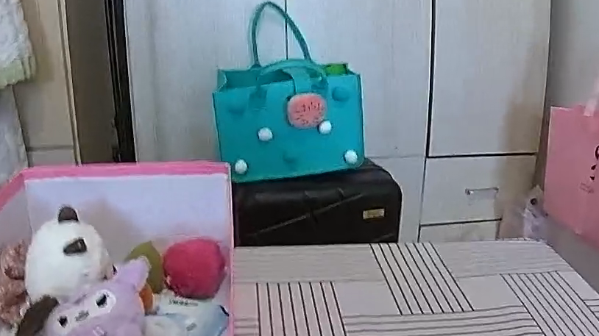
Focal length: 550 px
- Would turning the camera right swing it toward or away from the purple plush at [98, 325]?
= away from
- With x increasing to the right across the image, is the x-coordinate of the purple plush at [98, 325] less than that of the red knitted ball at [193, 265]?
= yes
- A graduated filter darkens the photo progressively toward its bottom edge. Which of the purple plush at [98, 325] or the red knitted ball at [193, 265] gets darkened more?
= the purple plush
